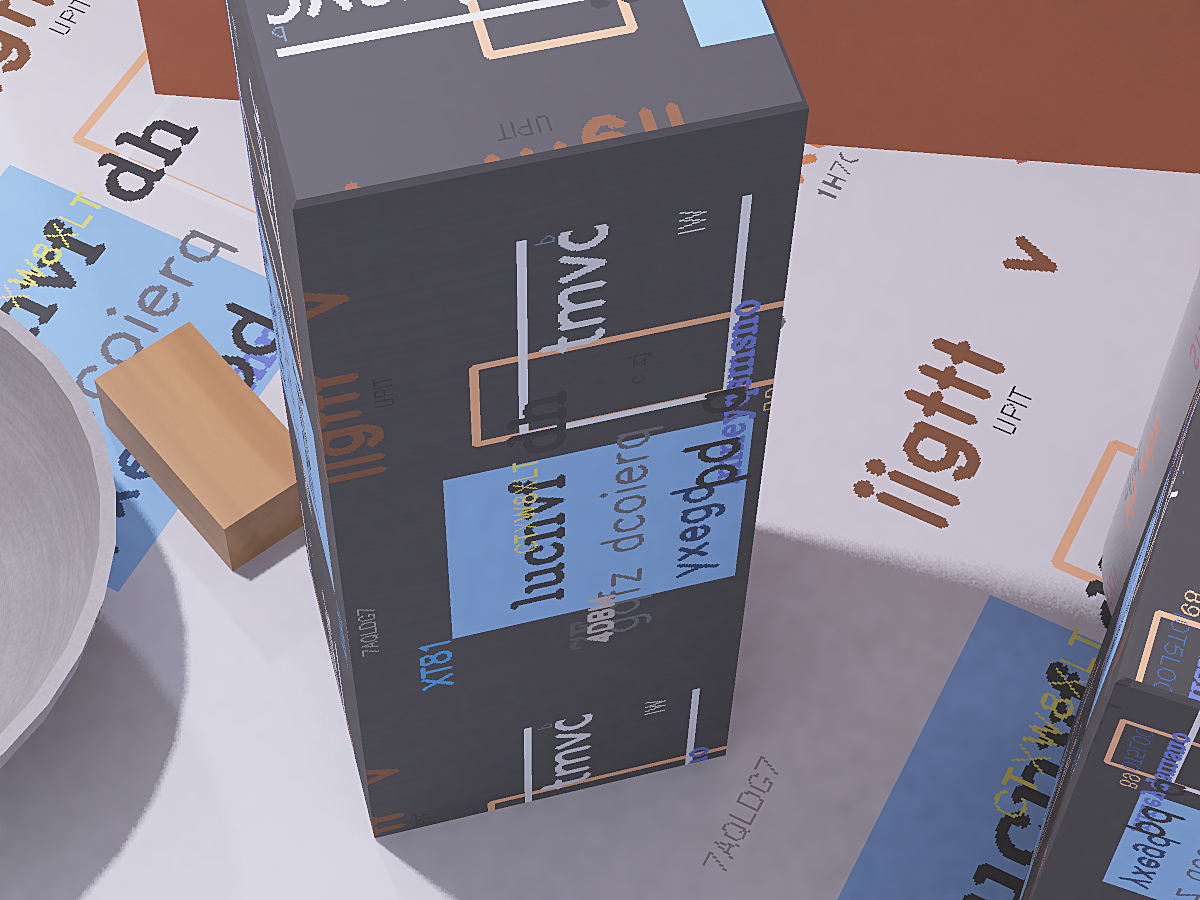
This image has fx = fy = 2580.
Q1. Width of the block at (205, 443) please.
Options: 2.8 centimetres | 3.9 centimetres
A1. 2.8 centimetres

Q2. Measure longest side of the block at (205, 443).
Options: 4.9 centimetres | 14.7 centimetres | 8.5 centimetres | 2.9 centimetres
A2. 4.9 centimetres

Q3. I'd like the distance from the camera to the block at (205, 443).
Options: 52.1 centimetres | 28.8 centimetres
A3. 52.1 centimetres

